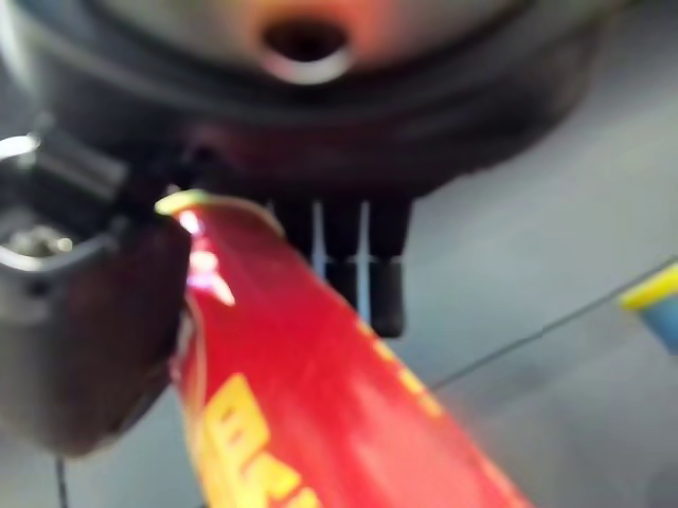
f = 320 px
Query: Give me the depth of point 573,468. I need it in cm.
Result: 21.5cm
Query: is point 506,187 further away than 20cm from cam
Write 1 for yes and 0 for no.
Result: 1
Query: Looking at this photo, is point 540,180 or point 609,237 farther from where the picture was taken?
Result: point 540,180
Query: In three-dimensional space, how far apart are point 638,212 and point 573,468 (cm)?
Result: 21.3cm
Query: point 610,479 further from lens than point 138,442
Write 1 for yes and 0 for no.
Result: 0
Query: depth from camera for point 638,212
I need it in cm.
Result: 27.0cm
